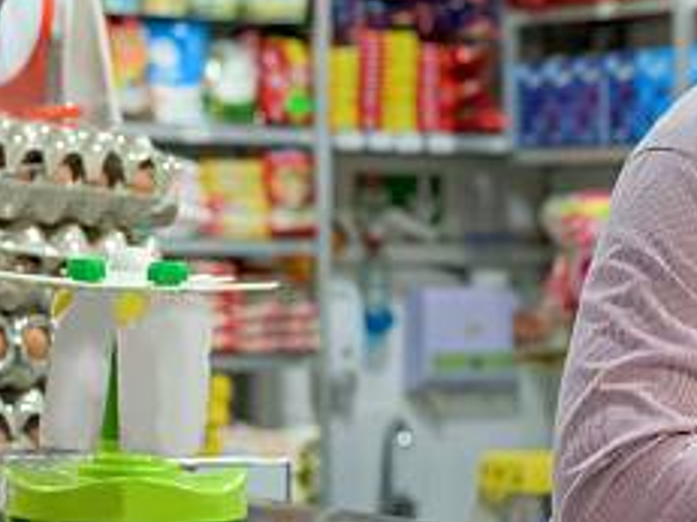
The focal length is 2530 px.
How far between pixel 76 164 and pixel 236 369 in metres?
4.80

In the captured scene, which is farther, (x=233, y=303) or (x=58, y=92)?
(x=233, y=303)

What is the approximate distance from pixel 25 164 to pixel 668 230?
1.05 meters

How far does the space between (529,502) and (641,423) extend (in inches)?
169

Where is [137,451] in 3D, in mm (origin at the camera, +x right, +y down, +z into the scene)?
(-211, 191, 2573)

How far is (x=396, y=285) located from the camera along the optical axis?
7.94 meters

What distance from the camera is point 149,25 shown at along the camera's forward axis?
7402mm

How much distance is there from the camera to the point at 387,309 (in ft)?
25.7

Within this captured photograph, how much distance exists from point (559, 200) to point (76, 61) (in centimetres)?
395

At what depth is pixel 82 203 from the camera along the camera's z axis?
2.91 m

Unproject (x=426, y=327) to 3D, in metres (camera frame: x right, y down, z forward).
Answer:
(0.24, 0.20, 7.73)

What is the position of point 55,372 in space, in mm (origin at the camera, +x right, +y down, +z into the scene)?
(-305, 116, 2687)

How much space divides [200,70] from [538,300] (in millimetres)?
1428

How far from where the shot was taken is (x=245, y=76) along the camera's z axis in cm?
746

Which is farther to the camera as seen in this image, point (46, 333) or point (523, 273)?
point (523, 273)

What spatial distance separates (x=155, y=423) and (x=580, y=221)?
4.35m

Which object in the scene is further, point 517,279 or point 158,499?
point 517,279

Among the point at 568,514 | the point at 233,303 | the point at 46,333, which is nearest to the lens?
the point at 568,514

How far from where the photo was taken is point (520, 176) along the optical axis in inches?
324

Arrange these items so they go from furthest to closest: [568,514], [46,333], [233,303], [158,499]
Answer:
[233,303]
[46,333]
[158,499]
[568,514]

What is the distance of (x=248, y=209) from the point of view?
7392 mm

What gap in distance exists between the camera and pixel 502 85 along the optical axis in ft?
26.4

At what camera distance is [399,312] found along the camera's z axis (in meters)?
7.89
